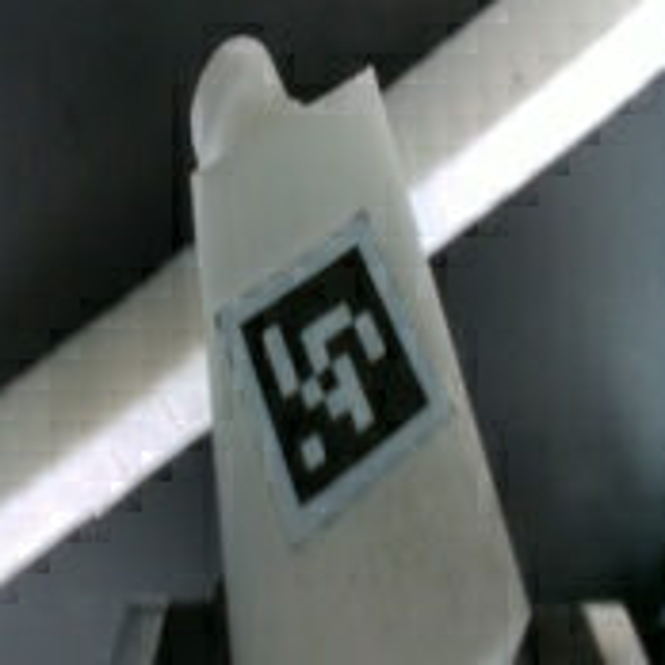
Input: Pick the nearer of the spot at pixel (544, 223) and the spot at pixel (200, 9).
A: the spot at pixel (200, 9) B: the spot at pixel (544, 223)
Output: A
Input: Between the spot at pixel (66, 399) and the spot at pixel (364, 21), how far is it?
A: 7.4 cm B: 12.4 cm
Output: B
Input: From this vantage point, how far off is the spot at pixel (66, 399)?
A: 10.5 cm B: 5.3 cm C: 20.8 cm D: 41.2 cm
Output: C
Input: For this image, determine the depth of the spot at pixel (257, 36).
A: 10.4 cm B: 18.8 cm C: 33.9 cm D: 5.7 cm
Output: B
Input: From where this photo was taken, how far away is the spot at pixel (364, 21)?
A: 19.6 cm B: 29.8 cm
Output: A
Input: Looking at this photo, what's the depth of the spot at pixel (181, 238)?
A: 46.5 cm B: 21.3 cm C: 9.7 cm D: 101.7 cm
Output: B
